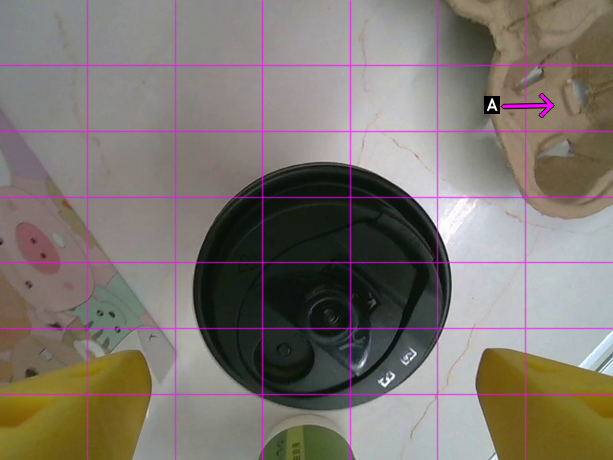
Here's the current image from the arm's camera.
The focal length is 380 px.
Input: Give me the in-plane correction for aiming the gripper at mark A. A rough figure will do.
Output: right: 15cm, then up: 4cm
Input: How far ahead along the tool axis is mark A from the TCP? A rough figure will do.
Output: about 17cm
